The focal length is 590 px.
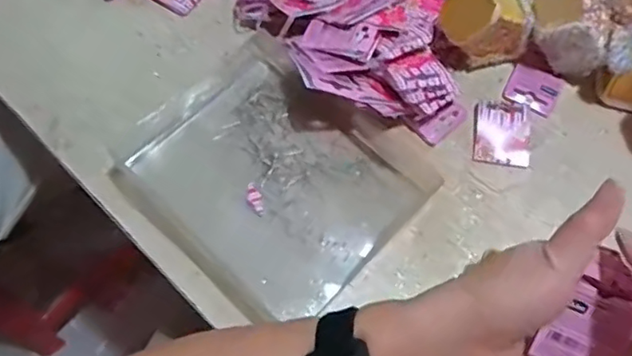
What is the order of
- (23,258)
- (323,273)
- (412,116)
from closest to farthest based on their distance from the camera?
(323,273), (412,116), (23,258)

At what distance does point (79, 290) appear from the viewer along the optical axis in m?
1.097

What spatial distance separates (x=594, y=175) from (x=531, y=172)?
54 mm

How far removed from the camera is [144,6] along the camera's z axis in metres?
0.568

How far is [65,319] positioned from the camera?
1.099 m

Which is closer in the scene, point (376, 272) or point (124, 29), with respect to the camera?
point (376, 272)

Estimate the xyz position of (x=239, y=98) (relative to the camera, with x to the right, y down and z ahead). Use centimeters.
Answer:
(-6.8, -7.1, 52.4)

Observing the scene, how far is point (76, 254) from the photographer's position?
106.1 cm

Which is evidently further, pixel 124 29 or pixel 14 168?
pixel 14 168

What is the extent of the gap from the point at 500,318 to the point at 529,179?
222mm

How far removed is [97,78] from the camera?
1.770 ft

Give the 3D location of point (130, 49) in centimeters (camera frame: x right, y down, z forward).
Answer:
(-17.2, -12.0, 54.4)

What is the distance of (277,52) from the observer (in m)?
0.543

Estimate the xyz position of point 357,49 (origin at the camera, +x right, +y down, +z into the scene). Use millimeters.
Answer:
(35, -107, 487)

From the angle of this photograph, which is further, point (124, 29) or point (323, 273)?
point (124, 29)

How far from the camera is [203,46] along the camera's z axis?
0.547 metres

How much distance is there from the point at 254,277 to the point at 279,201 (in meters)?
0.066

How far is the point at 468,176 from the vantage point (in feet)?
1.630

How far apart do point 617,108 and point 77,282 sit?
0.944m

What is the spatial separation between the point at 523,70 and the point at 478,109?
0.200ft

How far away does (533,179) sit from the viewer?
49.3 cm

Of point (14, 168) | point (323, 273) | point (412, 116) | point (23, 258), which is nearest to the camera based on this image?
point (323, 273)

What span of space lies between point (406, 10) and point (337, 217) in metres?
0.200
